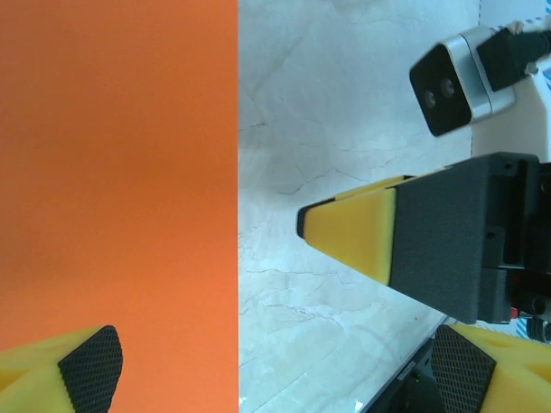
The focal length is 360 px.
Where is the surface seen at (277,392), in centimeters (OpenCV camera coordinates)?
(0.2, 13.3, 25.0)

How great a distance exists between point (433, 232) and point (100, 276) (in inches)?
5.27

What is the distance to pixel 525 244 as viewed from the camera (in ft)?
0.423

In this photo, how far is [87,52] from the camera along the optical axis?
0.452 ft

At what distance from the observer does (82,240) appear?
14.3 cm

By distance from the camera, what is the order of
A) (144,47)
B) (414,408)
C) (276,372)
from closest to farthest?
(144,47)
(276,372)
(414,408)

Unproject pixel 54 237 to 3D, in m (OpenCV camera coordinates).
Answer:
(-0.085, 0.012, 0.135)

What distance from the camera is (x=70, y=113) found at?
13.5cm

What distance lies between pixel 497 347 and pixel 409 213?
5.8cm

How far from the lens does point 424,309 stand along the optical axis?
0.476 meters

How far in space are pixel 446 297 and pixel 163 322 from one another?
12.8 centimetres

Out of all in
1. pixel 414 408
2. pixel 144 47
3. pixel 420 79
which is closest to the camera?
pixel 144 47

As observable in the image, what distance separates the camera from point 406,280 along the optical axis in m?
0.126

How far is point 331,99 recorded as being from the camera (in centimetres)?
26.6

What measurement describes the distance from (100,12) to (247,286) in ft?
0.517

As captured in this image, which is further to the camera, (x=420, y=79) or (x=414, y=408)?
(x=414, y=408)

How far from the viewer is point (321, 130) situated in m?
0.260

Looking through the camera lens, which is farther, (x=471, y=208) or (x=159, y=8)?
(x=159, y=8)

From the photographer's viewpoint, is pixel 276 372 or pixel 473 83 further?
pixel 276 372

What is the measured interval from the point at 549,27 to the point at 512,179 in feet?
0.256

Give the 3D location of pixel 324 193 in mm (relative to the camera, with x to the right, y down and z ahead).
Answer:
(37, -10, 271)

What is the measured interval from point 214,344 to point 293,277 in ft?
0.245

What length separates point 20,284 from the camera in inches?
5.03
